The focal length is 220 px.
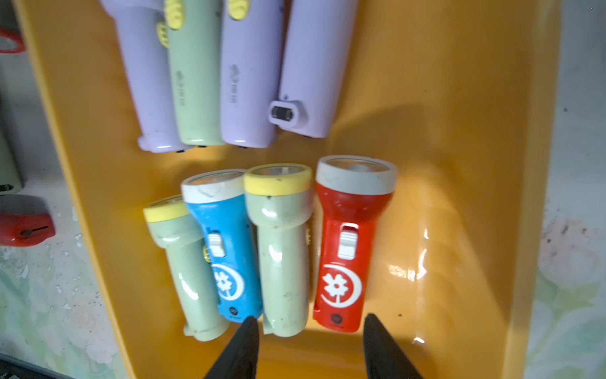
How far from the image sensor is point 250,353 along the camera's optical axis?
8.0cm

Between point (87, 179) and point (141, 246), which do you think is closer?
point (87, 179)

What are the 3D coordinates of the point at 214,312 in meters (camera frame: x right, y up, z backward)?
(-0.074, -0.096, -0.186)

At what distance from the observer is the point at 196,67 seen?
148 mm

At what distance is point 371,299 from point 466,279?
70 millimetres

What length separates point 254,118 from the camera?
143 mm

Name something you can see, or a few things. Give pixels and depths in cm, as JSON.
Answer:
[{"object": "yellow tray", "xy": [414, 266], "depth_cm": 16.4}]

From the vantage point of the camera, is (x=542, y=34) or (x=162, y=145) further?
(x=162, y=145)

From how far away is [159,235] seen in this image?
6.74 inches

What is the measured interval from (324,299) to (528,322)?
0.103 metres

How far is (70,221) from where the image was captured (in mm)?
275

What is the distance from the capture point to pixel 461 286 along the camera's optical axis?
140 millimetres

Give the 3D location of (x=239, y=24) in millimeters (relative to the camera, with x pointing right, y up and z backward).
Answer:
(-36, 87, -130)

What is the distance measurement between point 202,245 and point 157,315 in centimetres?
6.4

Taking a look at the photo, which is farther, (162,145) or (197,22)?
(162,145)

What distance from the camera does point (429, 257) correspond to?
0.521 feet

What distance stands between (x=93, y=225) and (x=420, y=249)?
0.229 m

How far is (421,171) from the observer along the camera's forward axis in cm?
15.1
